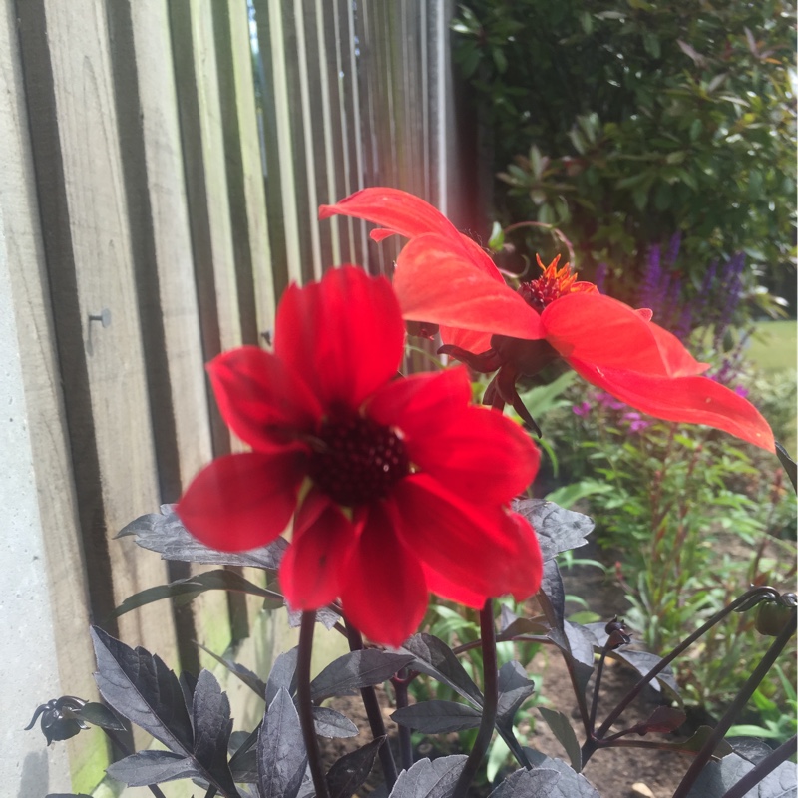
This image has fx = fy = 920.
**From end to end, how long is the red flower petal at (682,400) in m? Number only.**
0.044

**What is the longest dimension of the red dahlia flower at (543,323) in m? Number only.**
0.104

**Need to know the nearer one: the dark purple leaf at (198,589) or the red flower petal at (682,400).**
red flower petal

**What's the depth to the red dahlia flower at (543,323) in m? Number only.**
0.190

